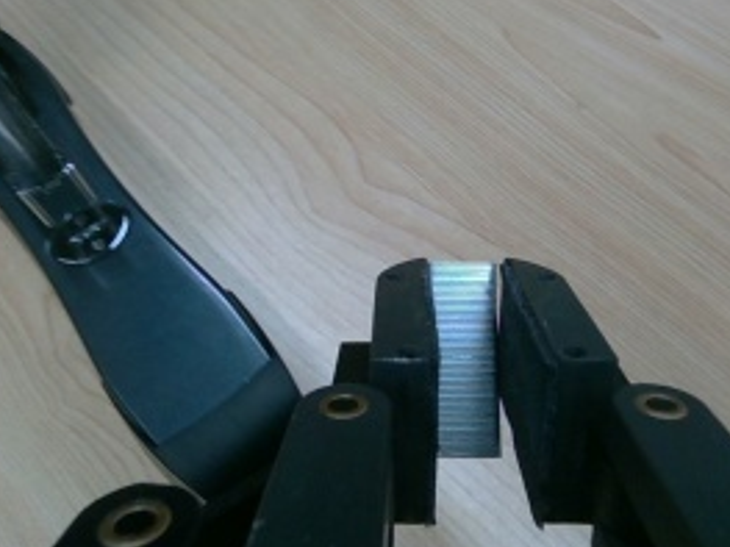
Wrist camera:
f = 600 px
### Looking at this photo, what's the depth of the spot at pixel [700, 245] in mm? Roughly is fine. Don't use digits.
Two hundred twenty-two millimetres

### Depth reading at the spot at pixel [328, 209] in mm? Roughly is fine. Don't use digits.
Two hundred forty-one millimetres

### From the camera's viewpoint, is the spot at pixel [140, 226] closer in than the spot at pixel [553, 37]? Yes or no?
Yes

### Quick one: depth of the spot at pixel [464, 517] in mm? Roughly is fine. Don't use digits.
One hundred eighty-two millimetres

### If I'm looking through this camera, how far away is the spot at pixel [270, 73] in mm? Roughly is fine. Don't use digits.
Two hundred seventy-nine millimetres

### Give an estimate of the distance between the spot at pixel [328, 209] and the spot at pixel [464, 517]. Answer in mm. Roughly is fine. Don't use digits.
One hundred twenty-four millimetres

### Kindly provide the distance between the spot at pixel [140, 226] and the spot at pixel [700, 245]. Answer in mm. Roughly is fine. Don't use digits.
Two hundred ten millimetres

